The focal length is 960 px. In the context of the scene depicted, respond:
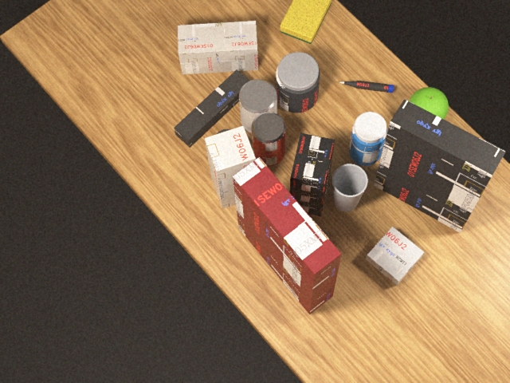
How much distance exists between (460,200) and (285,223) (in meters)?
0.358

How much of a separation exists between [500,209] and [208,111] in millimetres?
614

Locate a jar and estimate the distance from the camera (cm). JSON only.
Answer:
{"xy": [297, 82], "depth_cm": 188.1}

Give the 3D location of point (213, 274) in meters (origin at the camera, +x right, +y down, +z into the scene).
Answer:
(-0.081, 0.160, 1.863)

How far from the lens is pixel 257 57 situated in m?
1.970

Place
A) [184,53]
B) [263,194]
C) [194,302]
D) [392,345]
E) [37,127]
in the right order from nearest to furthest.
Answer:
[263,194] → [392,345] → [184,53] → [194,302] → [37,127]

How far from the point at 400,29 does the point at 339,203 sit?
137.5cm

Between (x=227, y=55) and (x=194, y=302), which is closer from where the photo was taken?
(x=227, y=55)

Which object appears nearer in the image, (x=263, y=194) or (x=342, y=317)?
(x=263, y=194)

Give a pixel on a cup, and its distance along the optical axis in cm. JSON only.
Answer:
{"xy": [348, 185], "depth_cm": 189.3}

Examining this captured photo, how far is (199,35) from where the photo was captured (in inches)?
76.74

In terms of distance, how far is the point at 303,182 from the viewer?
1.751 metres

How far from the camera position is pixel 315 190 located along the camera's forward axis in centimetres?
177.4

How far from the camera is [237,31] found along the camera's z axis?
6.400ft

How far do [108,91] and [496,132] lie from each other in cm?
140.8

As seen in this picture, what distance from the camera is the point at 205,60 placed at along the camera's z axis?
196.8 centimetres

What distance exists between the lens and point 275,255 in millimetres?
1754

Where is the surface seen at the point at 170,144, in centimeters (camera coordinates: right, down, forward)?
(-17.2, -9.5, 196.3)

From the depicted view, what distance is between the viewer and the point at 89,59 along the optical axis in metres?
2.038
